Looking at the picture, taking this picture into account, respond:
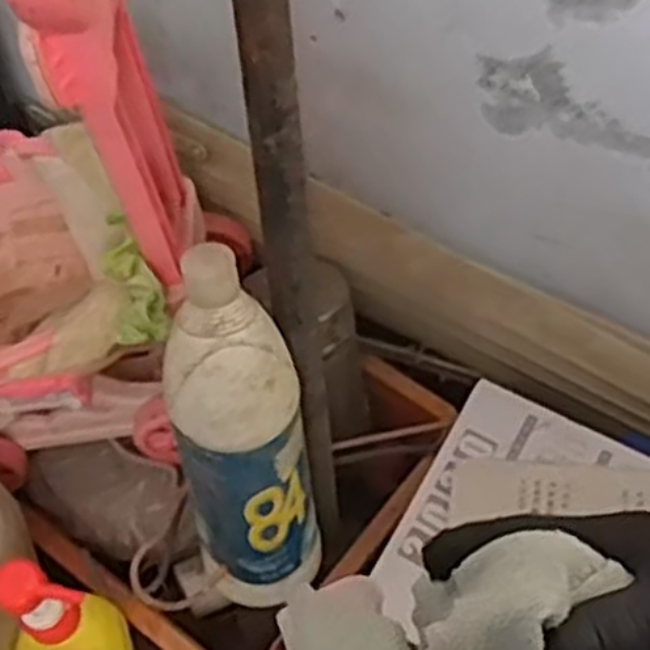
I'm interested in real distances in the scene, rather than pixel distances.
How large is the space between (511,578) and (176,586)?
17.36 inches

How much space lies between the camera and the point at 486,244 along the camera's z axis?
60.7 cm

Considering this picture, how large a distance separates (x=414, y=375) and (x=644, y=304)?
181 mm

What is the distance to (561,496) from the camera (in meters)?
0.594

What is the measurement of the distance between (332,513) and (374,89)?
0.874 feet

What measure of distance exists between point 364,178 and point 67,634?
0.325 m

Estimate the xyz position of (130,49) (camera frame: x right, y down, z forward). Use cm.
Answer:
(-9.1, -12.8, 48.1)

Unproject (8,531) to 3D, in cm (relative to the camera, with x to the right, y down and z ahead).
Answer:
(-18.1, 11.8, 57.4)

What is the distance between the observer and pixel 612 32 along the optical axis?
0.446m

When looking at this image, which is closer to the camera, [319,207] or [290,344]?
[290,344]

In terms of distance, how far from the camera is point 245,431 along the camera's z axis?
1.705 feet

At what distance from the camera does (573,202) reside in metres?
0.545

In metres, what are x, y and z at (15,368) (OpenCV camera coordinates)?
(-0.162, 0.023, 0.531)

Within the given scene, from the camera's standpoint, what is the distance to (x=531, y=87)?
496mm

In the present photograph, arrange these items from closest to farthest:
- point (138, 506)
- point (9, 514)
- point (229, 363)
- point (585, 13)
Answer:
point (585, 13)
point (229, 363)
point (9, 514)
point (138, 506)

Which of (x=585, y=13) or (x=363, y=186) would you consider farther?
(x=363, y=186)

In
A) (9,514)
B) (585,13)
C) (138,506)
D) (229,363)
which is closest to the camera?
(585,13)

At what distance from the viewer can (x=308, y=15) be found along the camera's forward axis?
21.04 inches

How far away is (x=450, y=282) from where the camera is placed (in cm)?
63.0

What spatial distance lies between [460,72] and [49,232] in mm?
289

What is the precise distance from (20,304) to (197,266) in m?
0.193

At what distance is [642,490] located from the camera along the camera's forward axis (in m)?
0.588

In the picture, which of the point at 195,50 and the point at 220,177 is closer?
the point at 195,50
